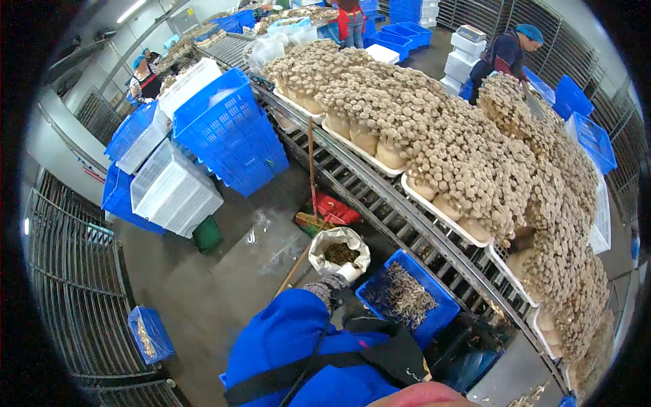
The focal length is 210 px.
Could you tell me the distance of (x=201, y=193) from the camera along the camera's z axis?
154.3 centimetres

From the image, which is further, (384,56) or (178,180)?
(384,56)

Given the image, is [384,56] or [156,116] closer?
[156,116]

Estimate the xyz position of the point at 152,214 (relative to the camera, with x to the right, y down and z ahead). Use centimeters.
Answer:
(-141.8, 8.3, 111.2)

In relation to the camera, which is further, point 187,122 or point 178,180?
point 178,180

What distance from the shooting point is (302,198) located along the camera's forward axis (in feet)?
5.749

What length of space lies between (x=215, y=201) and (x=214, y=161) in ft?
1.851

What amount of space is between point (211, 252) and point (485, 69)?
2.740 metres

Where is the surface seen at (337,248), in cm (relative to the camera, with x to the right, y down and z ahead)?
(0.0, 30.5, 137.8)

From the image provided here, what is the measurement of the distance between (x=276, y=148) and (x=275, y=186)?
1.122 ft

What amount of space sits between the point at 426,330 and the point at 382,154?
116.5 cm

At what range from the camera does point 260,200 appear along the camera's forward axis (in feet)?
5.648

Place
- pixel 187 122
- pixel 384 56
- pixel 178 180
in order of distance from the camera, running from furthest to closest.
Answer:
1. pixel 384 56
2. pixel 178 180
3. pixel 187 122

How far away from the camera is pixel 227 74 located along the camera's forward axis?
3.696 ft

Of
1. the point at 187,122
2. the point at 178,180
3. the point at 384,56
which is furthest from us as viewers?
the point at 384,56

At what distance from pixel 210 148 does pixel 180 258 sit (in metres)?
1.164

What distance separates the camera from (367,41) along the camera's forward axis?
2043mm

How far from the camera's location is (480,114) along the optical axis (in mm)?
635

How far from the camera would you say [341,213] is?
1.464 metres

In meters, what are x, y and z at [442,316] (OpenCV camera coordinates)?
(0.693, 0.745, 1.090)

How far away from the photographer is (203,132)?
3.455ft

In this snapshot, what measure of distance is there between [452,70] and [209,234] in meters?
3.054

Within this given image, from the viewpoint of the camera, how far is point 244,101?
1.078 metres
